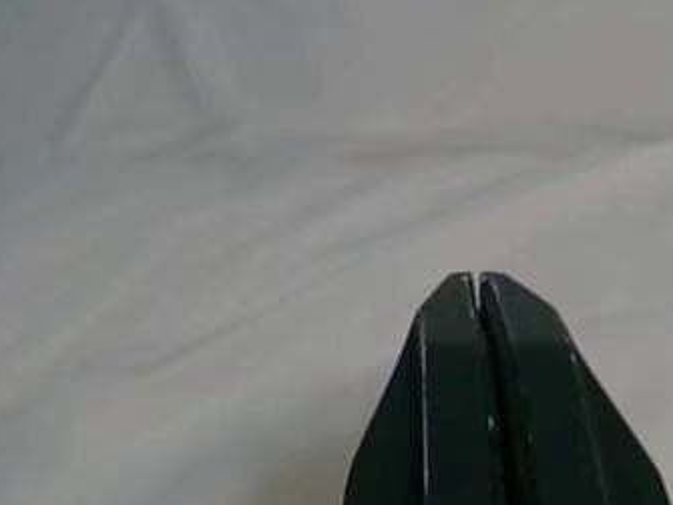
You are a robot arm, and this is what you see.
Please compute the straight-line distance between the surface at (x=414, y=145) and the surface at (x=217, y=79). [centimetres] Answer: 17.1 centimetres.
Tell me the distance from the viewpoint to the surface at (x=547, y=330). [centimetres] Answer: 8.6 centimetres.
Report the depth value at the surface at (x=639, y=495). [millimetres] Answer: 71 millimetres.
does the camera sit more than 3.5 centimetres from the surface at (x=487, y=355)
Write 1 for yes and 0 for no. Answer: 1
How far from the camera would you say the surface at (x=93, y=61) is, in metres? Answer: 0.658 metres.
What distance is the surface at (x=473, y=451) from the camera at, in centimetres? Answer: 7.4 centimetres.
